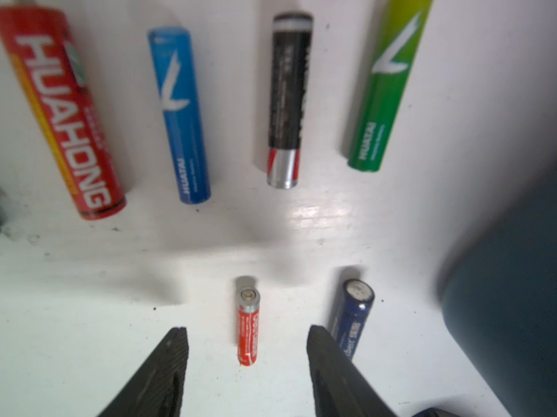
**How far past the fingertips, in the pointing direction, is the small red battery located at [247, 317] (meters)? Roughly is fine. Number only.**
0.01

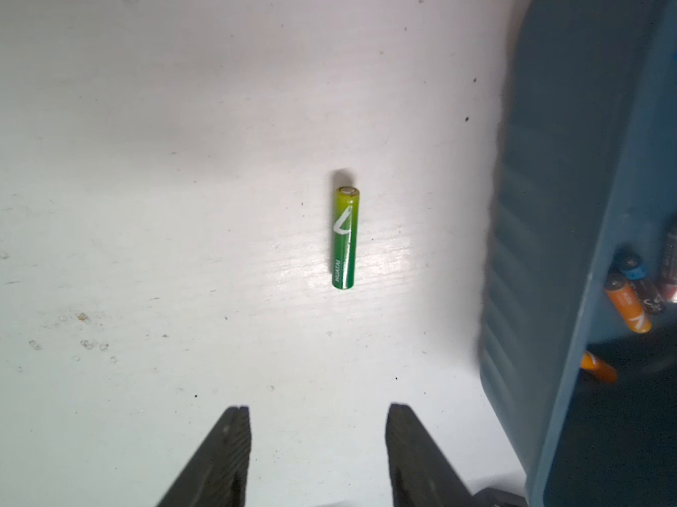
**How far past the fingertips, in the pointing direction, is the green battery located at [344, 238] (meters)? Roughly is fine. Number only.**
0.06

